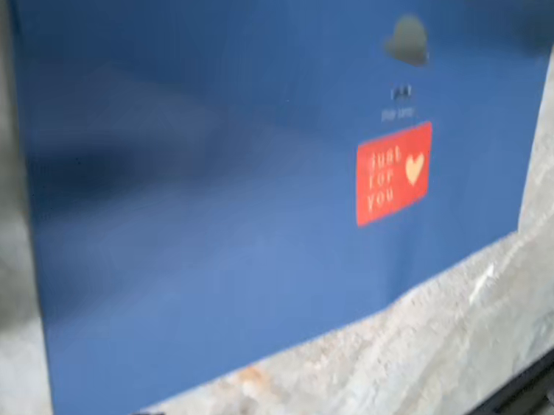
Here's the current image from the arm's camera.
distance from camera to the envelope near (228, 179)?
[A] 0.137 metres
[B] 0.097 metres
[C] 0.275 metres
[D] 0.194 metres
A
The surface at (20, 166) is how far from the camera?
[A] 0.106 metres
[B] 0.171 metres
A
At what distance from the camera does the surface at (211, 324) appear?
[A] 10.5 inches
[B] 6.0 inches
B
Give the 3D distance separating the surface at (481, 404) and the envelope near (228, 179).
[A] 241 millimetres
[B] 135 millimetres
A
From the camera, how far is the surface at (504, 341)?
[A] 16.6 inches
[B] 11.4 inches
B
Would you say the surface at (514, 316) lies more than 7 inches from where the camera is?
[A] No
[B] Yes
B
